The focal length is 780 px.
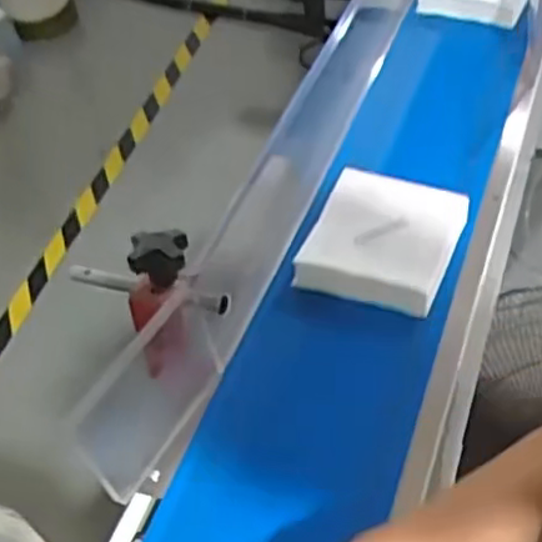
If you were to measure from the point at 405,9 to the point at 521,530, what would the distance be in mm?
699

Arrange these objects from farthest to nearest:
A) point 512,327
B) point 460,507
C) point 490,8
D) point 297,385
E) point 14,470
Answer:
point 14,470, point 512,327, point 490,8, point 297,385, point 460,507

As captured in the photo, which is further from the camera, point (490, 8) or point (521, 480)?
point (490, 8)

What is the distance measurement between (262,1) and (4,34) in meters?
0.751

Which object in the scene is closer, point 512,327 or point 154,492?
point 154,492

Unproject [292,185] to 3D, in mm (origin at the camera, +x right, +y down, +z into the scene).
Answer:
(21, -74, 696)

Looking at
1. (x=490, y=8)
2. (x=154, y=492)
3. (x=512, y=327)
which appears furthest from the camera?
(x=512, y=327)

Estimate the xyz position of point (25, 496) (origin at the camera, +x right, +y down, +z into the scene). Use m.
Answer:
(-0.492, 0.462, 1.637)

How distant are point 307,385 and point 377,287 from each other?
0.096 metres

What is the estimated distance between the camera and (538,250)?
1.645 metres

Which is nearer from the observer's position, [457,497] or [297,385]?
[457,497]

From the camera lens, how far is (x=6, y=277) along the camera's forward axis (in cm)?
219.4

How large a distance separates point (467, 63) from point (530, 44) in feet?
0.233

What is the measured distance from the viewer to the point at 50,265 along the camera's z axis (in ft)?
6.565

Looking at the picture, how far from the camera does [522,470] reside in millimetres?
387

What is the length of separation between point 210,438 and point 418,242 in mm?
234

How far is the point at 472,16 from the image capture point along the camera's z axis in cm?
88.8

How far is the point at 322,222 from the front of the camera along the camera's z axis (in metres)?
0.658

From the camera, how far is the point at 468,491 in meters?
0.383

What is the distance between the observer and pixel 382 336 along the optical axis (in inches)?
24.79

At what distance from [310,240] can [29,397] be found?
106.6 cm

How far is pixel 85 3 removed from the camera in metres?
2.575

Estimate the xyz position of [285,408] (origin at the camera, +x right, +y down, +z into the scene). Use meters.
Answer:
(0.012, 0.108, 0.606)
